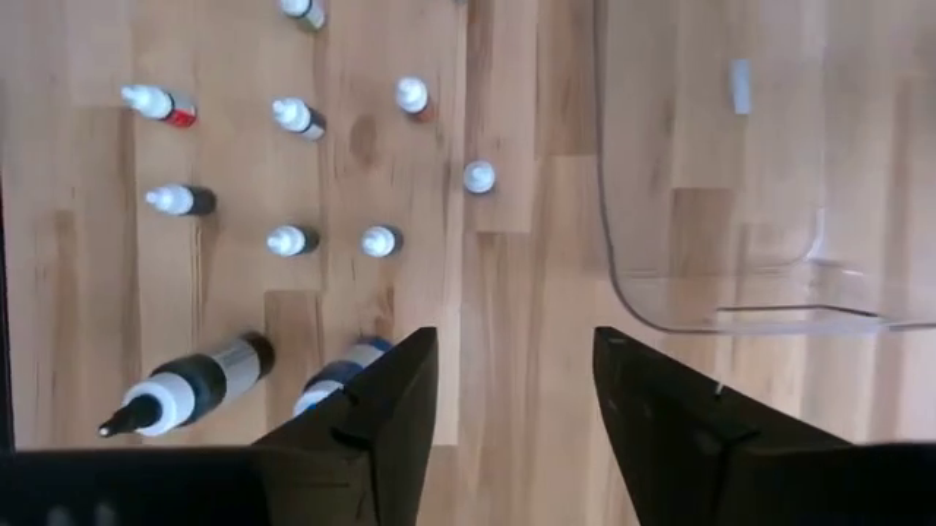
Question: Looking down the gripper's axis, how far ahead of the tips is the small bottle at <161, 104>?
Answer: about 20.0 cm

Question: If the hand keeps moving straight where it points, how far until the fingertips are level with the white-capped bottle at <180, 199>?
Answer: about 18.0 cm

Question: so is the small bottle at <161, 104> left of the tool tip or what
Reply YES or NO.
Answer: YES

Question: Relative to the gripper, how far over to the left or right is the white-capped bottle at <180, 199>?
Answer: left 18.7 cm

